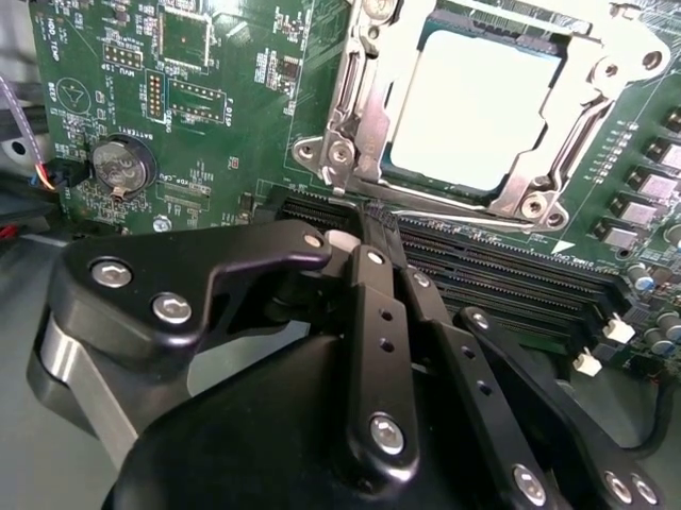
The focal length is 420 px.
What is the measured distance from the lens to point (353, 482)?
62 mm

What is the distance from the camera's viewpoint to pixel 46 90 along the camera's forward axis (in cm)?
14.9

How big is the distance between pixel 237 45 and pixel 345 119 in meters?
0.041

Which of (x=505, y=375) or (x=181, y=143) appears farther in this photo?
(x=181, y=143)

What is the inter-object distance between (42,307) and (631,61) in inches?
8.24

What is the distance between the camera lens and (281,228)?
0.114 metres

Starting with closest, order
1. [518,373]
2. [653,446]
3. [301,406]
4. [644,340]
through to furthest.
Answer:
[301,406] < [518,373] < [653,446] < [644,340]

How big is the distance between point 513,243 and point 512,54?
7.0 cm

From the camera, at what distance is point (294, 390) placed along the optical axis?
75mm

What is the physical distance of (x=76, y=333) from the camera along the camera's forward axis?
7.1 centimetres

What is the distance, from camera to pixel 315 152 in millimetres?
150

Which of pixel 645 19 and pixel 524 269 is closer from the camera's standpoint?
pixel 645 19

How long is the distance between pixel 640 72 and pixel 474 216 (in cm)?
6.5

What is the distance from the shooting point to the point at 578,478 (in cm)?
8.1

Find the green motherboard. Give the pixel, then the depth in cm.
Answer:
(214, 128), 14.9 cm

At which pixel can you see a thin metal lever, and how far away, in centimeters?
[476, 220], 15.6 centimeters

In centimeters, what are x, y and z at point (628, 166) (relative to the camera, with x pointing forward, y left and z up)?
(14.1, -9.8, 2.9)

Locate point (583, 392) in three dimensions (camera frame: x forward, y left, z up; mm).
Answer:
(180, -105, -61)

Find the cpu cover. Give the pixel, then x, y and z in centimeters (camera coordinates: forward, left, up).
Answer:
[356,86], at (13.0, -0.6, 5.1)

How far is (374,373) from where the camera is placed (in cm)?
7.6
